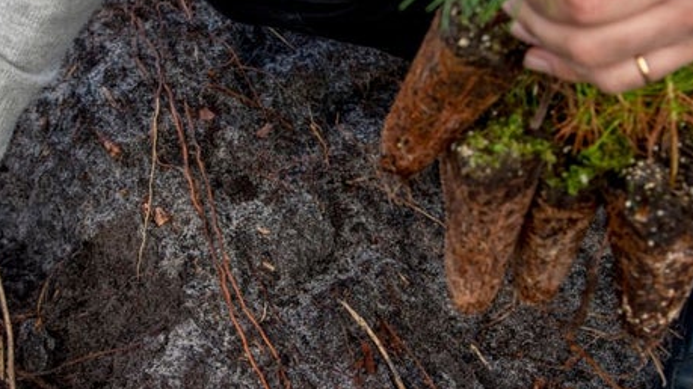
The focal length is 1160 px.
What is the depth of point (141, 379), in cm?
83.3
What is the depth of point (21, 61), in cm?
73.2
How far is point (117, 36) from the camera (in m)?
0.974
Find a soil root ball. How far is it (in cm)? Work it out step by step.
Pixel: (657, 245)
Opposite edges: (651, 344), (662, 165)
Apparent span = sqrt((662 - 651)^2 + (344 - 165)^2) = 179 px
Real span ≈ 9.7 cm
Distance from the camera = focal length * real span / apparent span = 1160 * 9.7 / 179 = 62.9 cm
